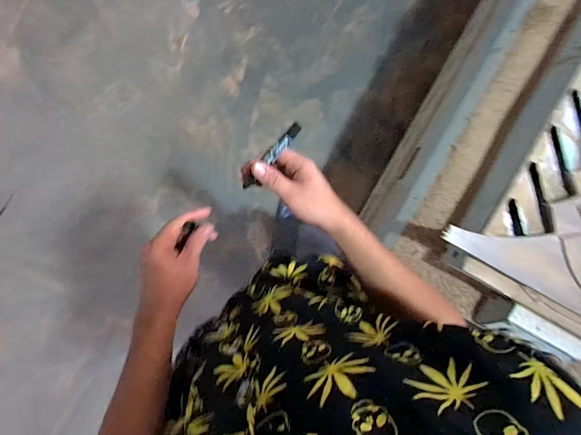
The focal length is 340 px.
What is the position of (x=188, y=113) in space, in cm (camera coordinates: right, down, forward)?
(-44.9, -46.4, 151.5)

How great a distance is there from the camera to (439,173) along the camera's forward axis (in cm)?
76.8

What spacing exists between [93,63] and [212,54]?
1.787 feet

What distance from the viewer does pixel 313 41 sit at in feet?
4.996

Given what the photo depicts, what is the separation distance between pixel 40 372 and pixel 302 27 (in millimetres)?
2097

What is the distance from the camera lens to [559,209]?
61.4 centimetres

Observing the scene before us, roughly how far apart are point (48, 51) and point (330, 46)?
124.9 centimetres

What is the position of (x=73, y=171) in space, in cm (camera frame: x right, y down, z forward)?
(-99.9, -21.6, 159.9)

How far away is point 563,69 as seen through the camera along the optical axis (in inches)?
24.87

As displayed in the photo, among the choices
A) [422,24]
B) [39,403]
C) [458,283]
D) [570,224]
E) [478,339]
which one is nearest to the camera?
[478,339]

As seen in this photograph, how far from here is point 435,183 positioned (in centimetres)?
76.9

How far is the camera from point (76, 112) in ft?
5.058

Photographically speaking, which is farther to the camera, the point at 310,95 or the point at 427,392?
the point at 310,95

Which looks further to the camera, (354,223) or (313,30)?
(313,30)

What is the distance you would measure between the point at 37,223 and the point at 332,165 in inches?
55.48

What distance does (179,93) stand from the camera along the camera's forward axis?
1511 millimetres

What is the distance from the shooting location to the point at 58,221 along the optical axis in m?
1.628

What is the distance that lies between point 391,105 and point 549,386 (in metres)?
1.398

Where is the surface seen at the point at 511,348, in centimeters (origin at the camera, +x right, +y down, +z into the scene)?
(18.2, 10.7, 27.2)

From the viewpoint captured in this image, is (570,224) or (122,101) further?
(122,101)

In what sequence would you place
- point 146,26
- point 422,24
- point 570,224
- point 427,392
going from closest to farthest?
1. point 427,392
2. point 570,224
3. point 422,24
4. point 146,26

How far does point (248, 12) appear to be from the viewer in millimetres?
1489

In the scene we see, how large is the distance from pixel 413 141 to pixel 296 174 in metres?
0.764
